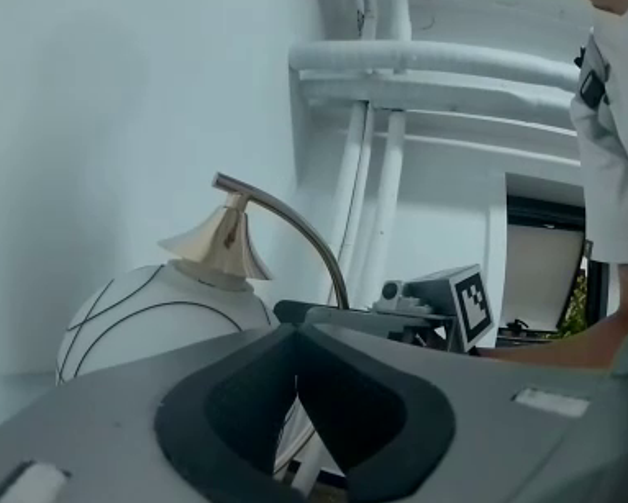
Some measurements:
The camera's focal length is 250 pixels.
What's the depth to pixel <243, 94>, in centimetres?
71.1 centimetres
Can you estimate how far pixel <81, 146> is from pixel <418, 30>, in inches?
80.0 inches
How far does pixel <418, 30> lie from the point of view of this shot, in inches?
49.2 inches
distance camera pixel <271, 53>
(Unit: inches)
30.8 inches
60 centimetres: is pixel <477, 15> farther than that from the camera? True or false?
True
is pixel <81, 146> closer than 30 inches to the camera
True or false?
True
